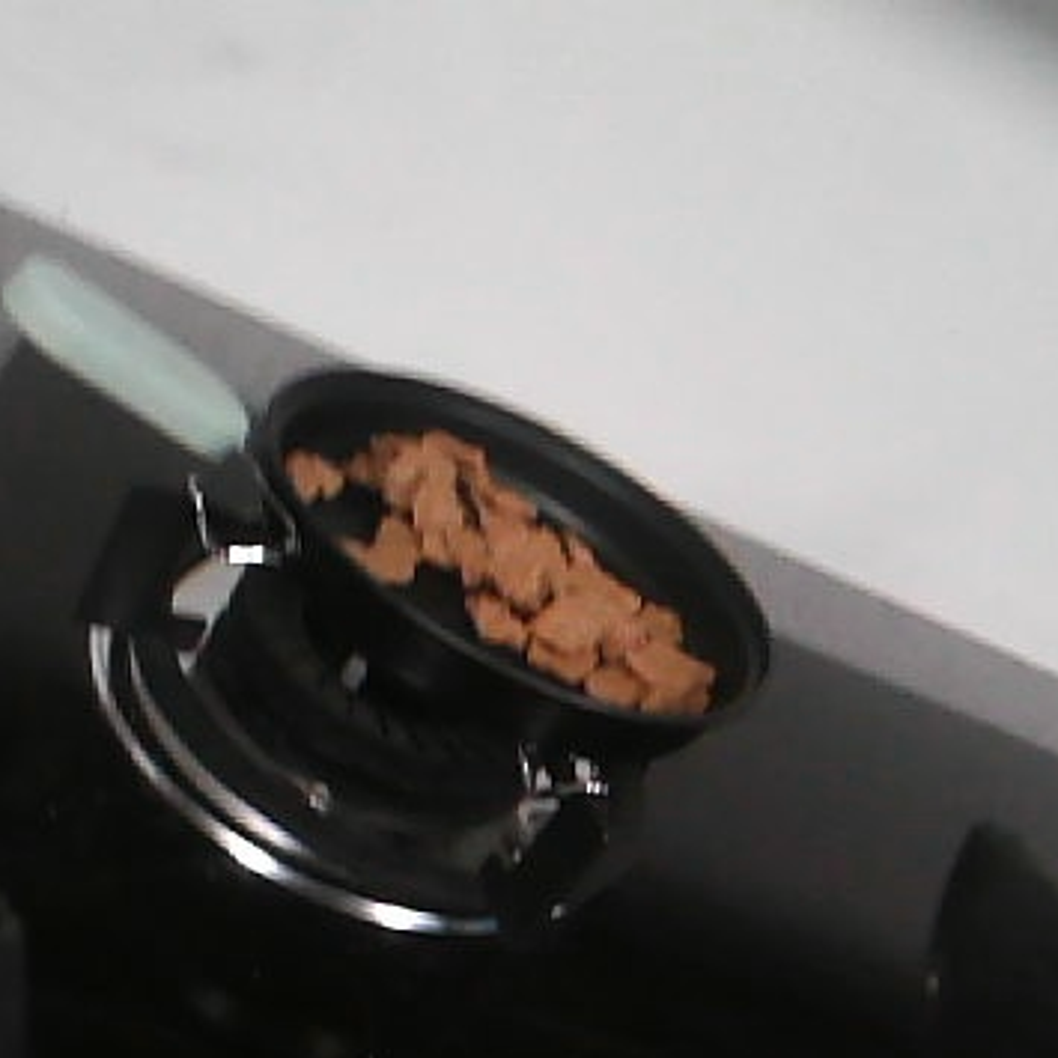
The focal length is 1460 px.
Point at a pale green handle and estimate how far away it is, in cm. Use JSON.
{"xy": [67, 314], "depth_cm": 32.1}
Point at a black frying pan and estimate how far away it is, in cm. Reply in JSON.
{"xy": [415, 639], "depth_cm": 35.2}
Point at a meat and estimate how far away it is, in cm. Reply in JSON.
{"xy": [549, 603], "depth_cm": 41.9}
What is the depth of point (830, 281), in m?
0.66
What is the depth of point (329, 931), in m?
0.38
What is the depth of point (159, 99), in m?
0.61
